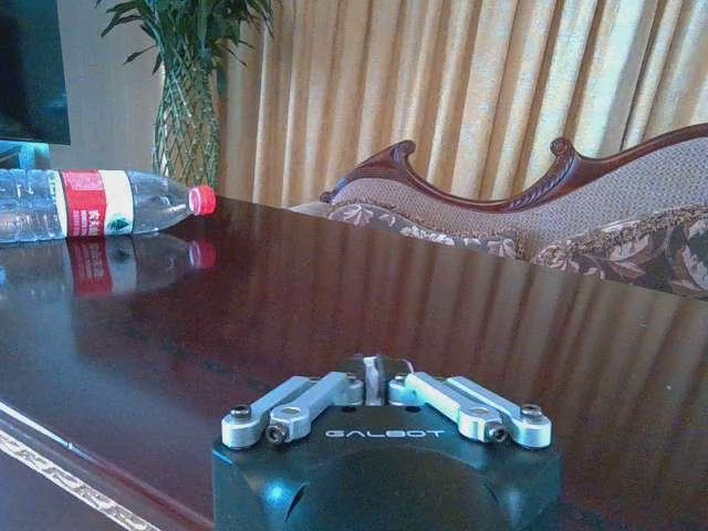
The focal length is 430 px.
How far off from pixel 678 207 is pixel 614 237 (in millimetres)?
178

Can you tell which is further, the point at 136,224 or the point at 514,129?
the point at 514,129

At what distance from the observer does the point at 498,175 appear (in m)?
2.10

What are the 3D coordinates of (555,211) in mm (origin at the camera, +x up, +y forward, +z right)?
(200, 1522, 729)

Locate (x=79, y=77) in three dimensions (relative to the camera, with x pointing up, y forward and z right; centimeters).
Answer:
(101.3, 227.8, -143.5)

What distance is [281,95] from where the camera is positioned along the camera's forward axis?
2465 mm

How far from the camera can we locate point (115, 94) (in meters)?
2.47

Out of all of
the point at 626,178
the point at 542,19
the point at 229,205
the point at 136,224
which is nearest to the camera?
the point at 136,224

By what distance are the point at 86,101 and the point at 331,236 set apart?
2.47 meters

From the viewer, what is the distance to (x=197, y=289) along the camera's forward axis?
0.33 metres

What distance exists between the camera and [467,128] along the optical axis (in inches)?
82.61

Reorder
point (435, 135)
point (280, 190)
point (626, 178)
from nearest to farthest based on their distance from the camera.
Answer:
point (626, 178)
point (435, 135)
point (280, 190)

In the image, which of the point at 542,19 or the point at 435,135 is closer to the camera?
the point at 542,19

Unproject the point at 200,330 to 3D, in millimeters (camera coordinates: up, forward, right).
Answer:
(-39, 272, -93)

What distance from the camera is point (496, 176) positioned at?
2.11 meters

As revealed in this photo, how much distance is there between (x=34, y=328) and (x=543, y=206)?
1594 millimetres

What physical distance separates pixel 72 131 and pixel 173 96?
812 mm

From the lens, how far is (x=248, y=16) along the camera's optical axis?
6.599 ft

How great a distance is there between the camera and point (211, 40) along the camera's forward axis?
181.4 centimetres

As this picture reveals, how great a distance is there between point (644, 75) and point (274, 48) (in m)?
1.80

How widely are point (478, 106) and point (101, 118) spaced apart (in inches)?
81.06

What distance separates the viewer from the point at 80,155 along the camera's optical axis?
2.38 m
